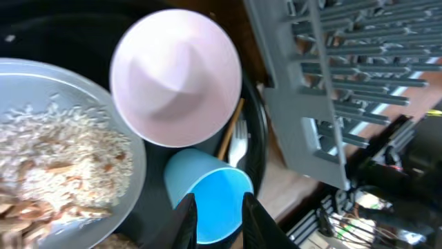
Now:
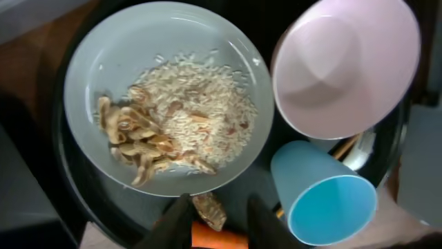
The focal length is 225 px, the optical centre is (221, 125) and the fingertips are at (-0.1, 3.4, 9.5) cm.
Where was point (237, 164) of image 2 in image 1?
[130, 195]
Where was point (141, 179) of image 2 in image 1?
out of view
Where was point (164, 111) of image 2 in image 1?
[13, 176]
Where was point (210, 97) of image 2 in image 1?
[66, 144]
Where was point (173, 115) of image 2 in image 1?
[26, 176]
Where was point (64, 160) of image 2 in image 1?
out of view
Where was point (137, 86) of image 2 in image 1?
out of view
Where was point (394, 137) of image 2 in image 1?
[259, 119]
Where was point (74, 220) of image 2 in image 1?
out of view
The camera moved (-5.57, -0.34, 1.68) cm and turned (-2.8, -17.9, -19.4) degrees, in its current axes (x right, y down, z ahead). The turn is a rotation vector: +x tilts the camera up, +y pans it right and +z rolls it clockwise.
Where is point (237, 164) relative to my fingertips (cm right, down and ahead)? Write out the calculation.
Same point in image 1: (130, 195)
Lens distortion: small
With the camera's turn undone = (130, 195) rotated by (2.8, 17.9, 19.4) degrees = (190, 158)
Parallax in x = 190 - 237 = -47 px
Pixels from centre = 190 - 221 = -31 px
Depth = (focal length × move right - pixels from centre × move ahead) / parallax = (225 × (-5.57) - (-31) × 1.68) / (-47) = (-1253.25 - (-52.08)) / (-47) = -1201.17 / (-47) = 25.6 cm
Right of the camera = (x - centre x) × depth / focal length = (237 - 221) × 25.6 / 225 = 1.8 cm
Down from the camera = (y - centre y) × depth / focal length = (164 - 125) × 25.6 / 225 = 4.4 cm
Offset = (right, down, depth) - fingertips = (1.8, 4.4, 25.6) - (-0.1, 3.4, 9.5) = (1.9, 1.0, 16.1) cm
Is that point where the fingertips would close? no
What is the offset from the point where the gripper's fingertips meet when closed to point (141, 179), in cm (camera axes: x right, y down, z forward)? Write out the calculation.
Same point in image 1: out of view, so can't triangulate
Depth by eye ≈ 21.9 cm
Right of the camera = (x - centre x) × depth / focal length = (141 - 221) × 21.9 / 225 = -7.8 cm
Down from the camera = (y - centre y) × depth / focal length = (179 - 125) × 21.9 / 225 = 5.3 cm
Offset = (right, down, depth) - fingertips = (-7.8, 5.3, 21.9) - (-0.1, 3.4, 9.5) = (-7.7, 1.9, 12.4) cm
Is that point where the fingertips would close? no
